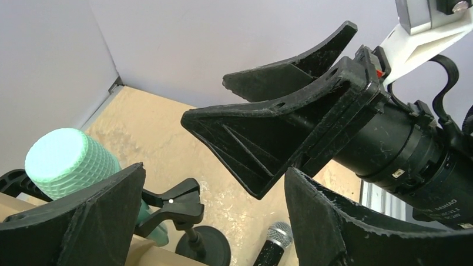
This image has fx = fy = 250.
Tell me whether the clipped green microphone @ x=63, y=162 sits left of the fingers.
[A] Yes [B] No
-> A
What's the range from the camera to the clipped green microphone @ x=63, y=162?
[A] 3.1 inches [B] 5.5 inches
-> B
